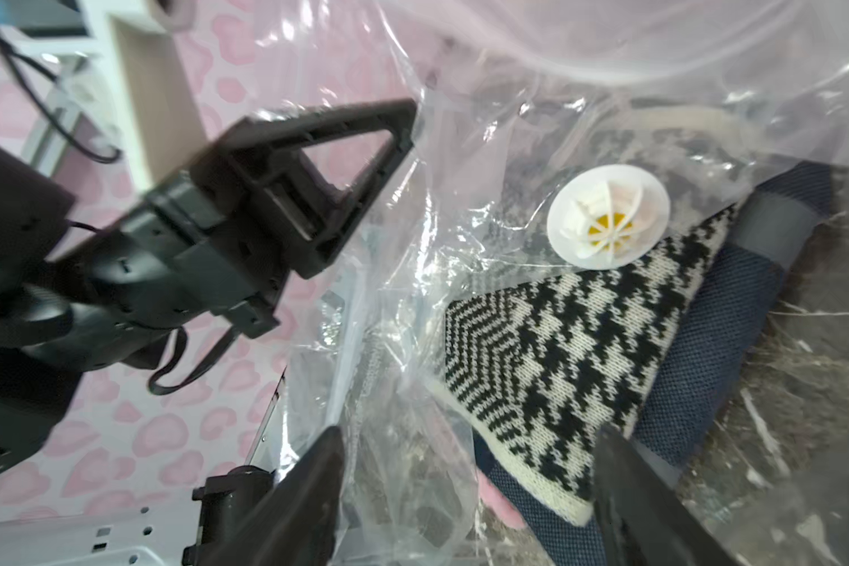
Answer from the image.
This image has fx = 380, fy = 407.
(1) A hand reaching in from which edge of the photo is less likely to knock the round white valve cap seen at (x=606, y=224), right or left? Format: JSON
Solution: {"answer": "left"}
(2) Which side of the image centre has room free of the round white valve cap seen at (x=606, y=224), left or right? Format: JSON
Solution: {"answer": "left"}
